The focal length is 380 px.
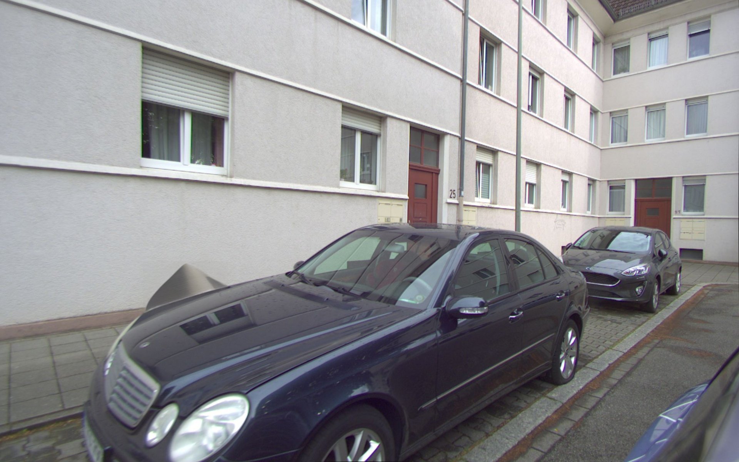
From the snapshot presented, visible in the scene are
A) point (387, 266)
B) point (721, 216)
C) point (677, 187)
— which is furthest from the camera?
point (677, 187)

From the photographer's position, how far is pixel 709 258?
48.4 feet

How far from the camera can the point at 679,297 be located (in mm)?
7925

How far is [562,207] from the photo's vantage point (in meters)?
14.5

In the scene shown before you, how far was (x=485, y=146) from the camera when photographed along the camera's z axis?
35.0ft

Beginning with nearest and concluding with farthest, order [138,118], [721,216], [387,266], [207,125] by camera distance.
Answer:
[387,266], [138,118], [207,125], [721,216]

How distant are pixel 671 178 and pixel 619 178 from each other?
2.74m

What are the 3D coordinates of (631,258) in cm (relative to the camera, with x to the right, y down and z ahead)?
(469, 53, 672)

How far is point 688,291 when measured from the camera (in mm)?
8693

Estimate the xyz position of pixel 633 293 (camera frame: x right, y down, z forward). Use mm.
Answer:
(4509, 1088, 6411)

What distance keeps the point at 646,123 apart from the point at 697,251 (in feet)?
17.9

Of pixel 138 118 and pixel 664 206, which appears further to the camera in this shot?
pixel 664 206

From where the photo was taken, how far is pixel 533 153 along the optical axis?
40.9 ft

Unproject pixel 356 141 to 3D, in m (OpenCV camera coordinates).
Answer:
(-0.16, -1.59, 7.46)

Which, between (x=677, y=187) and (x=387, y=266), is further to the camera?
(x=677, y=187)

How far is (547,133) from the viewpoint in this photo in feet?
43.0

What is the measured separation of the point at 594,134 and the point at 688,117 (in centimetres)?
323

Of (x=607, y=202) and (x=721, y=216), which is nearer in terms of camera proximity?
(x=721, y=216)

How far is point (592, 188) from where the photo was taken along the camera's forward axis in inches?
680

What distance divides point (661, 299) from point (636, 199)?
10.9 metres

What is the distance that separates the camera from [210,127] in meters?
5.92

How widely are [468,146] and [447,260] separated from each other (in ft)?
19.5

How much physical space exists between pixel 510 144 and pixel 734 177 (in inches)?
391
